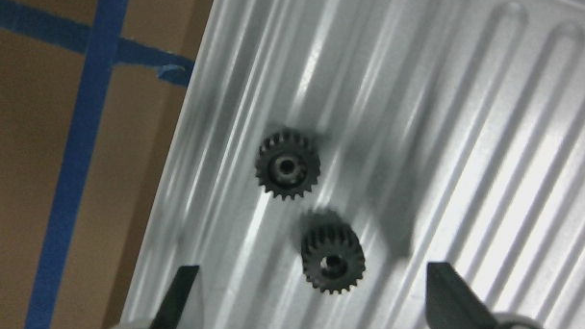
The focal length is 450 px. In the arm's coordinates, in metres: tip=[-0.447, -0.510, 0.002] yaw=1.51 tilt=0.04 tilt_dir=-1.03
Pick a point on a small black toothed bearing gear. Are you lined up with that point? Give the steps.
Small black toothed bearing gear: pixel (289, 162)
Spot straight below the gripper: (312, 280)
Error right in the picture ≈ -0.007 m
Error up in the picture ≈ 0.047 m
Picture right, in the arm's axes = (cos(yaw), sin(yaw)) = (cos(1.51), sin(1.51)) = (0.061, 0.998)
Picture up, in the arm's axes = (-sin(yaw), cos(yaw)) = (-0.998, 0.061)
Move = error right × picture right + error up × picture up = -0.007 × (0.061, 0.998) + 0.047 × (-0.998, 0.061) = (-0.047, -0.004) m
Goal = tip + move = (-0.447, -0.510) + (-0.047, -0.004) = (-0.494, -0.514) m
Length of the move = √((-0.047)² + (-0.004)²) = 0.047 m
Lined up (within 0.02 m)? 0.047 ≥ 0.02, so no
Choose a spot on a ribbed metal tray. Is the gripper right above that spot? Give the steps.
Ribbed metal tray: pixel (399, 25)
Spot straight below the gripper: (312, 280)
Error right in the picture ≈ 0.029 m
Error up in the picture ≈ 0.089 m
Picture right, in the arm's axes = (cos(yaw), sin(yaw)) = (cos(1.51), sin(1.51)) = (0.061, 0.998)
Picture up, in the arm's axes = (-sin(yaw), cos(yaw)) = (-0.998, 0.061)
Move = error right × picture right + error up × picture up = 0.029 × (0.061, 0.998) + 0.089 × (-0.998, 0.061) = (-0.087, 0.034) m
Goal = tip + move = (-0.447, -0.510) + (-0.087, 0.034) = (-0.534, -0.476) m
Length of the move = √((-0.087)² + 0.034²) = 0.093 m
Lined up (within 0.02 m)? 0.093 ≥ 0.02, so no
